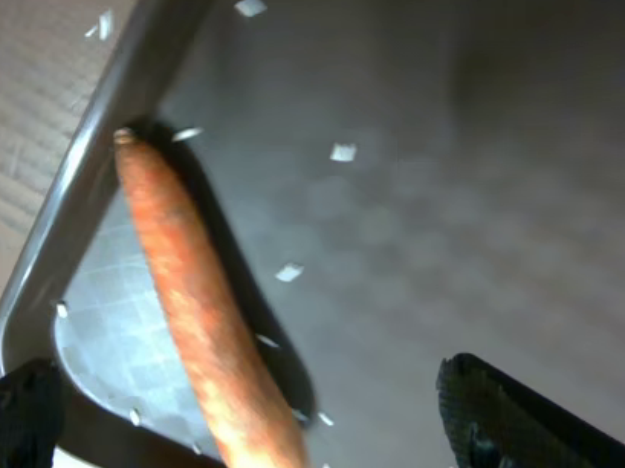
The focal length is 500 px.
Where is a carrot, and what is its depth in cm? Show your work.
Position in the image: (254, 429)
Opposite edges: (169, 325), (233, 295)
Size in the image = sqrt((233 - 169)**2 + (325 - 295)**2) = 71 px
Physical size ~ 2.0 cm
Depth = focal length * physical size / size in the image = 500 * 2.0 / 71 = 14.1 cm
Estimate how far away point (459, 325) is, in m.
0.163
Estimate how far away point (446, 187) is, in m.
0.146
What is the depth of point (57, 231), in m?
0.154
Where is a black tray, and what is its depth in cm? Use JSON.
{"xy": [465, 52], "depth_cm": 13.2}
